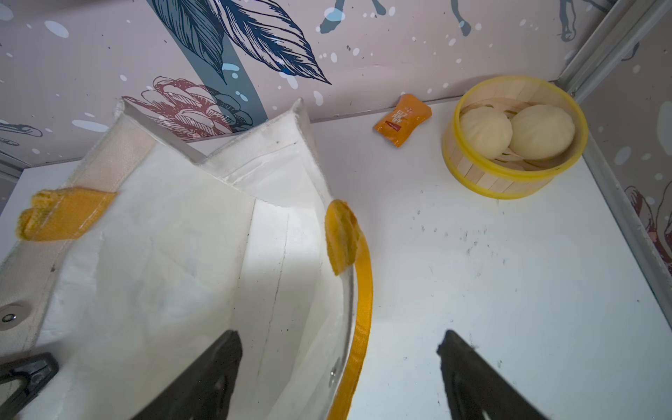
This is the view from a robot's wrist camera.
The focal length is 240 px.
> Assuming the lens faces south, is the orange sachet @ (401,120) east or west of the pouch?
West.
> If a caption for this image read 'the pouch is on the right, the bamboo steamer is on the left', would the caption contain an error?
Yes.
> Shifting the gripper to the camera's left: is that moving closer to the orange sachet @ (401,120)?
No.
